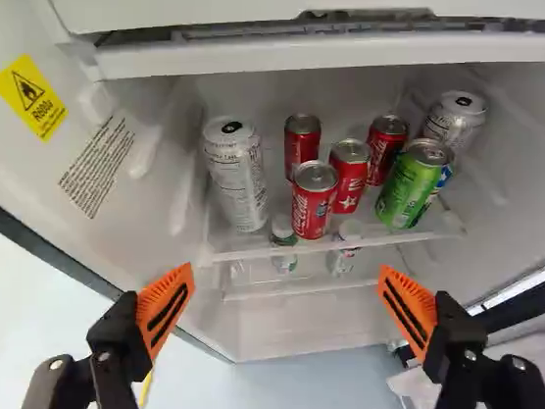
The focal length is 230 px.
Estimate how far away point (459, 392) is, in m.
0.089
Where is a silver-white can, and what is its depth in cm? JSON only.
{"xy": [455, 120], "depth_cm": 27.2}
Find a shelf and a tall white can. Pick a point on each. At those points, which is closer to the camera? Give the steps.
Shelf: pixel (334, 243), depth: about 34.1 cm
Tall white can: pixel (236, 176), depth: about 26.6 cm
Comparison: 26.6 < 34.1
Answer: tall white can
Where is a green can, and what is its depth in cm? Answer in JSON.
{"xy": [412, 184], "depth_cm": 28.4}
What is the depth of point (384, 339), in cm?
60.2
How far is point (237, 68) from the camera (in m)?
0.154
